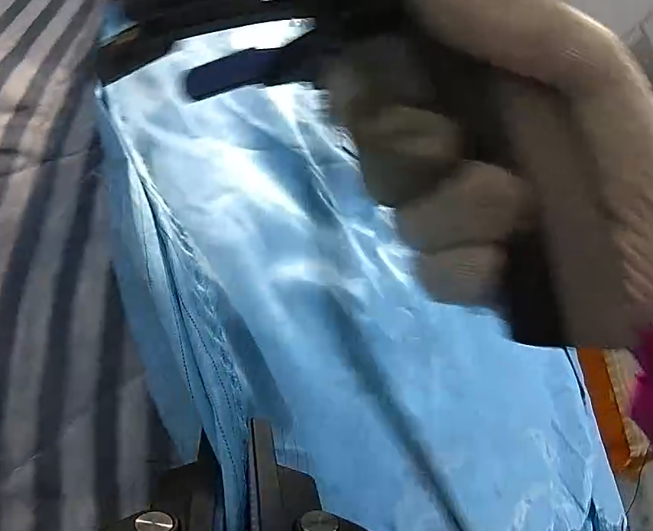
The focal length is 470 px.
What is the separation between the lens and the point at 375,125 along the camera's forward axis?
5.08 inches

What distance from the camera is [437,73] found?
12.0 centimetres

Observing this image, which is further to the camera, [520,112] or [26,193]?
[26,193]

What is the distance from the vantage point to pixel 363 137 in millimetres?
132

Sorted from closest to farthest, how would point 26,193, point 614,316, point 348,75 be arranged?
point 614,316 < point 348,75 < point 26,193

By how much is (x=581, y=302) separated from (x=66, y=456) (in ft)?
0.58

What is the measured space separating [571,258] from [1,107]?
0.847 feet

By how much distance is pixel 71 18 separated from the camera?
0.908 ft

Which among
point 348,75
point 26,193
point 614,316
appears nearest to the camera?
point 614,316

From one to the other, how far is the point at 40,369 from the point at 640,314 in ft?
0.67

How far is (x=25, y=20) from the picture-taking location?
24.2 cm

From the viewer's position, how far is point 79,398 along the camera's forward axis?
162mm

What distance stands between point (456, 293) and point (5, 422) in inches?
6.29

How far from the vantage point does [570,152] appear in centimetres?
10.5

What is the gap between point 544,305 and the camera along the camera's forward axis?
0.375 feet

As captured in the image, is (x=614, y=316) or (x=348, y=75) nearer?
(x=614, y=316)

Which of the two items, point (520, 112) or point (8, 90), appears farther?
point (8, 90)

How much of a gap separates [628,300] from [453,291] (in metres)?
0.05

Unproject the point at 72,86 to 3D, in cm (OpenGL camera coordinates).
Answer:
(-14.8, 11.4, -24.3)

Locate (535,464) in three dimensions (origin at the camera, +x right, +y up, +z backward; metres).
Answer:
(0.174, -0.150, -0.326)

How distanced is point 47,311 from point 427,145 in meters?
0.16

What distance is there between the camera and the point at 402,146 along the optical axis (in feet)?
0.41

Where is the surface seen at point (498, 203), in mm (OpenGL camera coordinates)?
(45, 16, -116)
